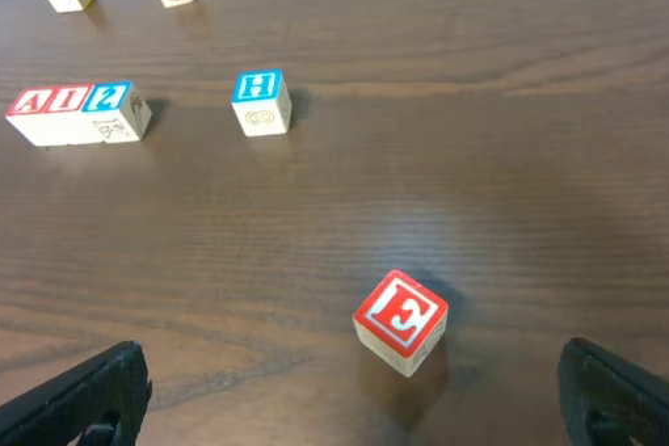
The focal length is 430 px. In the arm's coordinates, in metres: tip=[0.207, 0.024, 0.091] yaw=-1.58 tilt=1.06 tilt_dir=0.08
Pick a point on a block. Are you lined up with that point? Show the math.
Block: at (261, 101)
Spot straight below the gripper: (383, 444)
Error right in the picture ≈ -0.067 m
Error up in the picture ≈ 0.190 m
Picture right, in the arm's axes = (cos(yaw), sin(yaw)) = (cos(-1.58), sin(-1.58)) = (-0.009, -1.000)
Picture up, in the arm's axes = (-sin(yaw), cos(yaw)) = (1.000, -0.009)
Move = error right × picture right + error up × picture up = -0.067 × (-0.009, -1.000) + 0.190 × (1.000, -0.009) = (0.191, 0.065) m
Goal = tip + move = (0.207, 0.024) + (0.191, 0.065) = (0.398, 0.089) m
Length of the move = √(0.191² + 0.065²) = 0.202 m
Lined up (within 0.02 m)? 0.202 ≥ 0.02, so no
